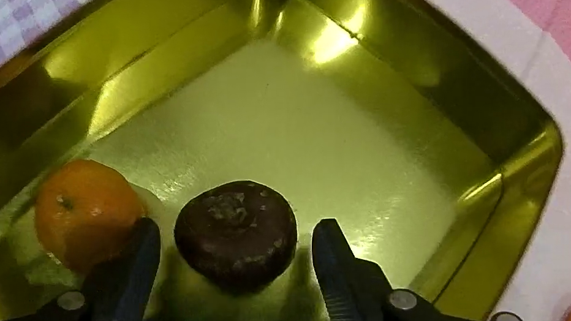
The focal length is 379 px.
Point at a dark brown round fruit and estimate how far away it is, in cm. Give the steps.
Pixel: (234, 236)
Opposite edges: (195, 270), (284, 197)
Apparent size = sqrt((284 - 195)**2 + (270 - 197)**2) = 115 px
Real size ~ 3.8 cm
Depth = focal length * real size / apparent size = 379 * 3.8 / 115 = 12.5 cm
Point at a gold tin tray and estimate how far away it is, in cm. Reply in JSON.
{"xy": [360, 2], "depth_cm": 16.5}
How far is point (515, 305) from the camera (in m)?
0.122
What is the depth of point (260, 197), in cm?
12.5
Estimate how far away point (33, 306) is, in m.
0.128
